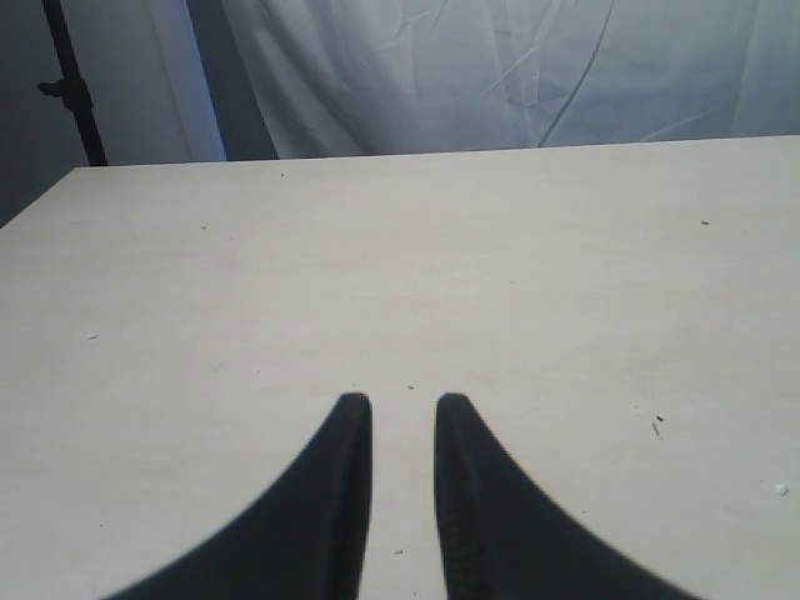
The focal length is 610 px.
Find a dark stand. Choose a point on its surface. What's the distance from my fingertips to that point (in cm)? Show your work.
Where the fingertips would meet: pixel (406, 435), depth ≈ 12.0 cm
Dark stand: pixel (68, 89), depth ≈ 69.8 cm
Forward = object depth - fingertip depth = 69.8 - 12.0 = 57.8 cm
Right of the fingertips ≈ -37.2 cm
Down from the fingertips ≈ -23.7 cm
Straight-line distance = sqrt(forward^2 + right^2 + down^2) = sqrt(57.8^2 + (-37.2)^2 + (-23.7)^2) = 72.7 cm
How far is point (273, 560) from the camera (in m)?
0.065
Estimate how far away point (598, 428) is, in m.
0.324
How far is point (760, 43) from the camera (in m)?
0.685
